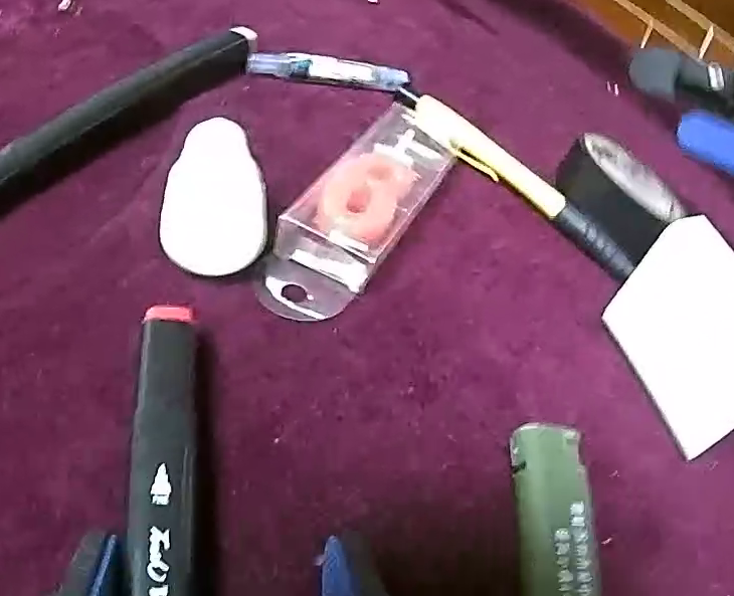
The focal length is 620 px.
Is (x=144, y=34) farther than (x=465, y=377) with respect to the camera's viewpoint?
Yes

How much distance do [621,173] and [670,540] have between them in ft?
0.411

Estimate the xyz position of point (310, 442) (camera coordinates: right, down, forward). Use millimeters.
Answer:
(-13, 34, 142)

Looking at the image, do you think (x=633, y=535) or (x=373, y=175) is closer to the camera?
(x=633, y=535)

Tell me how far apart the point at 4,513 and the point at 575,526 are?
13.0 centimetres

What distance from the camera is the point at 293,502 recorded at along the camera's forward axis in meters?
0.131

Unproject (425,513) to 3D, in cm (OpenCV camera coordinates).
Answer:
(1.5, 4.9, 13.8)

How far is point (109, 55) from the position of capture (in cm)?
23.5

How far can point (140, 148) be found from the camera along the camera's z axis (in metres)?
0.197

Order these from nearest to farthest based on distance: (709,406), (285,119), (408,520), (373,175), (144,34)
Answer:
(408,520)
(709,406)
(373,175)
(285,119)
(144,34)

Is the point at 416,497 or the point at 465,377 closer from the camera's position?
the point at 416,497

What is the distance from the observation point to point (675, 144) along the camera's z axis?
1.039ft

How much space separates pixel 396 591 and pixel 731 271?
0.432 ft

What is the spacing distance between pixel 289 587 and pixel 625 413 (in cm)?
11.5

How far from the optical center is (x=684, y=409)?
172mm

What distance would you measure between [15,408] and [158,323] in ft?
0.132

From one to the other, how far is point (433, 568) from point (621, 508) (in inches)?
2.42

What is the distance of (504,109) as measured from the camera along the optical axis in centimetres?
27.6

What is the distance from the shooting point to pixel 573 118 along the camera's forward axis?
0.294 m

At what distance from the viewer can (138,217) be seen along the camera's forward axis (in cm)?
17.5

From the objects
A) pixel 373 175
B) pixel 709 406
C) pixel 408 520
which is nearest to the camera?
pixel 408 520

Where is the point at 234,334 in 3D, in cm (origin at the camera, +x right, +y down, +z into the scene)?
(-3.4, 0.9, 15.6)

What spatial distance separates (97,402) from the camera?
0.436 ft
